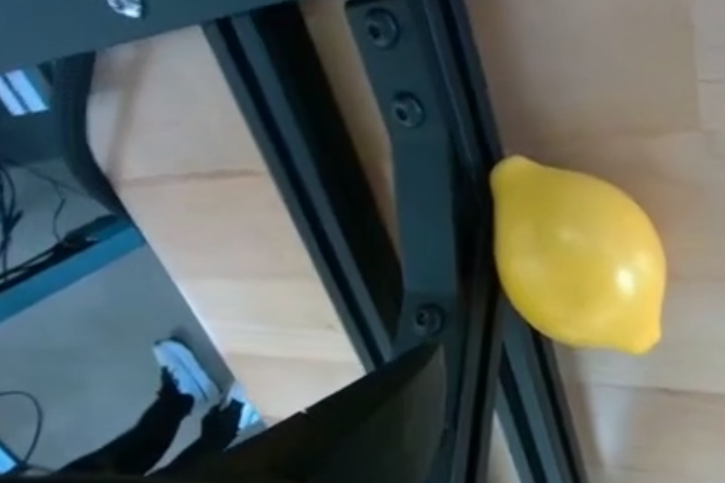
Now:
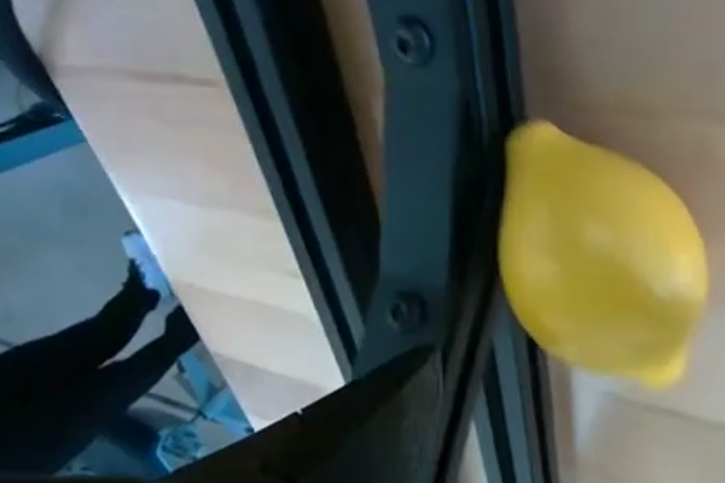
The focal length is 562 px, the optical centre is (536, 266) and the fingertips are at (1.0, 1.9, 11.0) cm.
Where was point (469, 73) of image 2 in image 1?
[455, 129]
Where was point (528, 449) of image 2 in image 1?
[555, 456]
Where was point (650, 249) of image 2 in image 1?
[615, 241]
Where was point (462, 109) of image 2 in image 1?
[453, 157]
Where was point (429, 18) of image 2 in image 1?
[418, 91]
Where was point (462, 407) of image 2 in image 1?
[484, 405]
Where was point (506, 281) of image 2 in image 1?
[505, 281]
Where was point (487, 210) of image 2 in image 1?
[482, 235]
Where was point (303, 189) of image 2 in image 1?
[334, 242]
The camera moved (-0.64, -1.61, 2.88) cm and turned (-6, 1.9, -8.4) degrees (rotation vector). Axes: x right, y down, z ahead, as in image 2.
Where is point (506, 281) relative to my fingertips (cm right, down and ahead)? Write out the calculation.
Same point in image 1: (505, 281)
Lens distortion: small
Corrected for the turn = (505, 281) rotated by (6, -1.9, 8.4) degrees = (489, 216)
Disparity in y = 216 - 281 = -65 px
Pixels from centre = 216 - 266 = -50 px
Depth = (focal length · move down - pixels from centre · move ahead) / disparity = (562 · (-1.61) - (-50) · 2.88) / (-65) = (-904.82 - (-144)) / (-65) = -760.82 / (-65) = 11.7 cm
Right of the camera = (x - centre x) · depth / focal length = (506 - 536) · 11.7 / 562 = -0.6 cm
Down from the camera = (y - centre y) · depth / focal length = (281 - 266) · 11.7 / 562 = 0.3 cm
From the fingertips = (right, down, depth) - fingertips = (-0.6, 0.3, 11.7) - (1.0, 1.9, 11.0) = (-1.6, -1.6, 0.7) cm
If I closed now, would that point be between the fingertips? maybe
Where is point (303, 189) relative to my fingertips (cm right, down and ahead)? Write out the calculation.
Same point in image 1: (334, 242)
Lens distortion: small
Corrected for the turn = (334, 242) rotated by (6, -1.9, 8.4) degrees = (320, 151)
Disparity in y = 151 - 189 = -38 px
Pixels from centre = 151 - 266 = -115 px
Depth = (focal length · move down - pixels from centre · move ahead) / disparity = (562 · (-1.61) - (-115) · 2.88) / (-38) = (-904.82 - (-331.2)) / (-38) = -573.62 / (-38) = 15.1 cm
Right of the camera = (x - centre x) · depth / focal length = (303 - 536) · 15.1 / 562 = -6.3 cm
Down from the camera = (y - centre y) · depth / focal length = (189 - 266) · 15.1 / 562 = -2.1 cm
From the fingertips = (right, down, depth) - fingertips = (-6.3, -2.1, 15.1) - (1.0, 1.9, 11.0) = (-7.3, -4.0, 4.1) cm
If I closed now, would that point be between the fingertips? no
